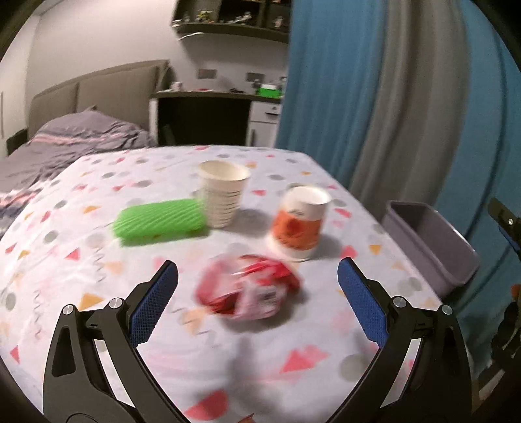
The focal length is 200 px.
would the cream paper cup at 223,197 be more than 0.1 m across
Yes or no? No
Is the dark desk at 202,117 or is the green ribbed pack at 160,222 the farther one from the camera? dark desk
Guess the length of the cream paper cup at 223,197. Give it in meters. 0.095
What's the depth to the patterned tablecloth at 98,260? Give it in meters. 0.183
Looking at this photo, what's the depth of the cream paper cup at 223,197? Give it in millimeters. 247
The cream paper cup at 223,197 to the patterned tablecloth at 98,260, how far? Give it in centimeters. 18.7
